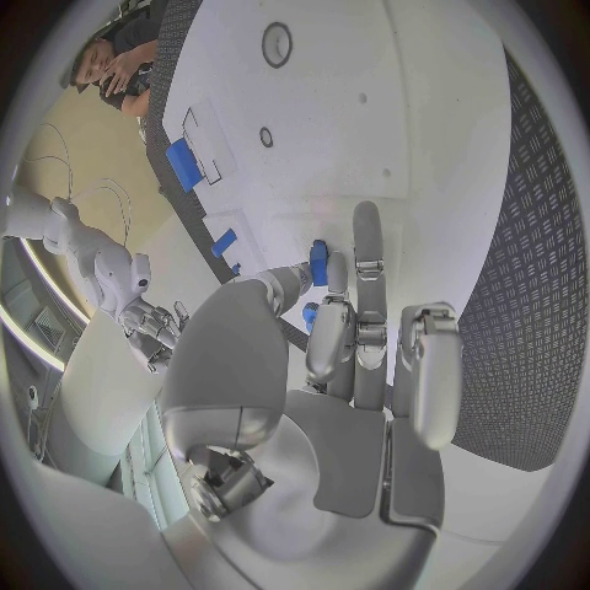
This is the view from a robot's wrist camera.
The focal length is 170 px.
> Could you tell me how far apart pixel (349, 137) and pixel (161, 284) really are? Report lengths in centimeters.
About 160.8 centimeters.
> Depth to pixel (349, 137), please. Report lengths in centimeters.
About 6.5 centimeters.
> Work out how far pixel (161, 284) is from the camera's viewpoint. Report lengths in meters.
About 1.145 meters.
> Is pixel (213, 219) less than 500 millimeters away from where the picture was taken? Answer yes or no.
Yes.
